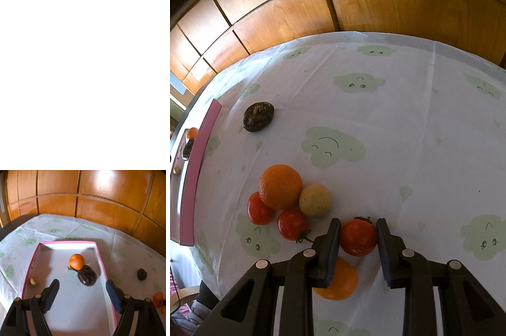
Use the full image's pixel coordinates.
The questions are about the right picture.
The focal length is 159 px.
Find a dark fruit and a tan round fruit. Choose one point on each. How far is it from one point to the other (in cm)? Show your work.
Dark fruit: at (259, 117), depth: about 15.6 cm
Tan round fruit: at (315, 199), depth: about 11.6 cm
Difference in the image plane: about 12.8 cm
Depth difference = 15.6 - 11.6 = 4.0 cm
Total distance = sqrt(difference in the image plane^2 + depth difference^2) = sqrt(12.8^2 + 4.0^2) = 13.4 cm
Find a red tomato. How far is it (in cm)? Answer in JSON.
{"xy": [358, 237], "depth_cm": 10.0}
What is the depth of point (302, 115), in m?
0.169
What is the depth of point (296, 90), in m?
0.185
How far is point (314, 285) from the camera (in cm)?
6.2
